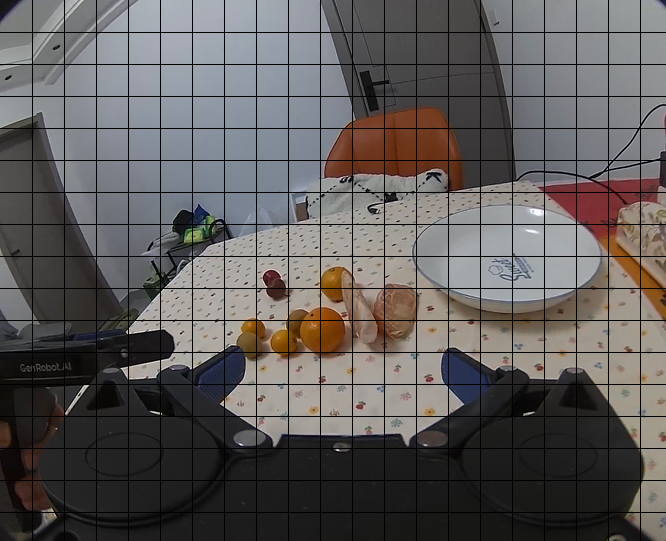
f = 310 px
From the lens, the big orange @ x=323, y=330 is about 0.3 metres away.
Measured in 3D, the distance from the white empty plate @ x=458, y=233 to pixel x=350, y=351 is 0.2 metres.
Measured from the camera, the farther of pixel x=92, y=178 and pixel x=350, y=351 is pixel x=92, y=178.
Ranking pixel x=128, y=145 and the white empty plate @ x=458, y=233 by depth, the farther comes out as pixel x=128, y=145.
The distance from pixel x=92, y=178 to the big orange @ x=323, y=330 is 2.8 metres.
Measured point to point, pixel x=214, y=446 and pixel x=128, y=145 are 2.5 metres apart.
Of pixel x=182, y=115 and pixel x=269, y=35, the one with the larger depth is pixel x=182, y=115.
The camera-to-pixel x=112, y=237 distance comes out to 2.2 metres.
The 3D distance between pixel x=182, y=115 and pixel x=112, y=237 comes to 1.4 metres.
